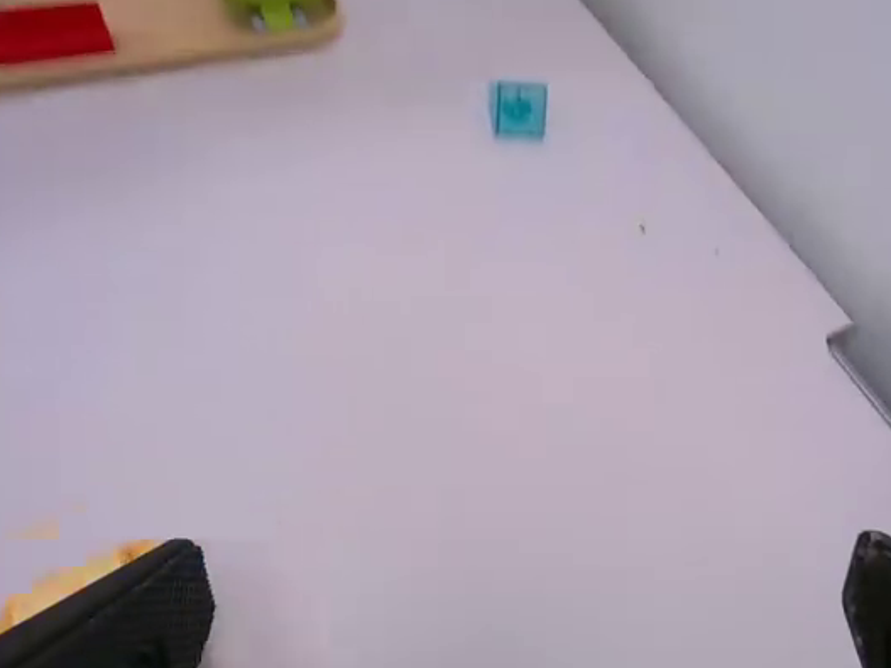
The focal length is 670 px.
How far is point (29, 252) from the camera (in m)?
0.315
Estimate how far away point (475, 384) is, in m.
0.326
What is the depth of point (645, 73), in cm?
52.4
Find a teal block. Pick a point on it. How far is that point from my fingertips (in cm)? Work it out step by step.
Where the fingertips would meet: at (525, 574), depth ≈ 9.5 cm
Teal block: at (516, 104), depth ≈ 41.9 cm
Forward = object depth - fingertip depth = 41.9 - 9.5 = 32.4 cm
Right of the fingertips ≈ -0.4 cm
Down from the fingertips ≈ -17.8 cm
Distance = sqrt(forward^2 + right^2 + down^2) = sqrt(32.4^2 + (-0.4)^2 + (-17.8)^2) = 37.0 cm
